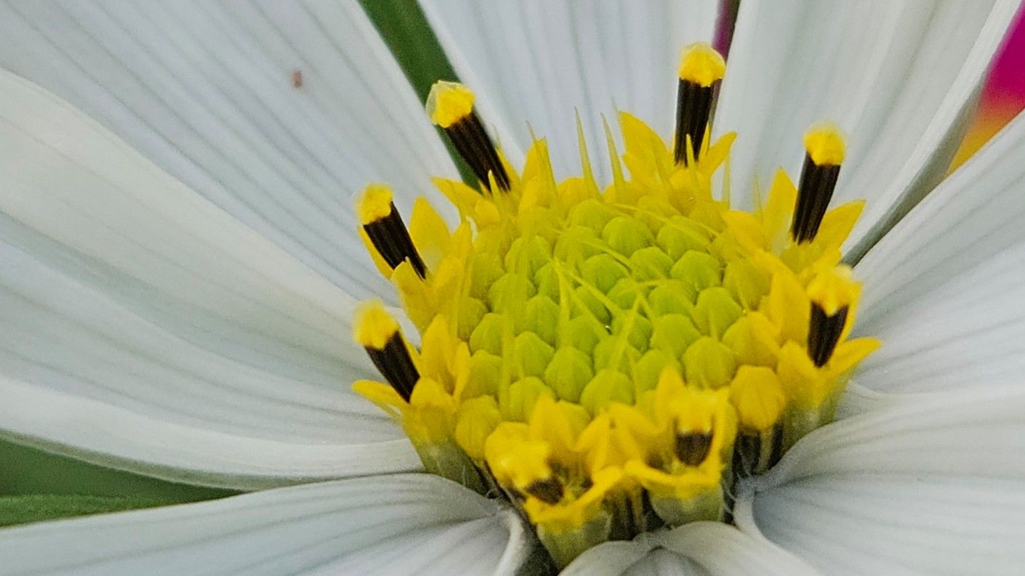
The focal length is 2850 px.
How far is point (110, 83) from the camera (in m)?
0.072
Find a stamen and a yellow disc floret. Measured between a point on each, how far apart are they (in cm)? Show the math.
Stamen: pixel (696, 99), depth ≈ 7.1 cm
Yellow disc floret: pixel (615, 331), depth ≈ 6.7 cm
Offset in the image plane ≈ 0.6 cm
Depth offset = 7.1 - 6.7 = 0.4 cm
Straight-line distance = sqrt(offset in the image plane^2 + depth offset^2) = sqrt(0.6^2 + 0.4^2) = 0.7 cm
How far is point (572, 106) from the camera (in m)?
0.075
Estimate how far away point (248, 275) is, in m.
0.069
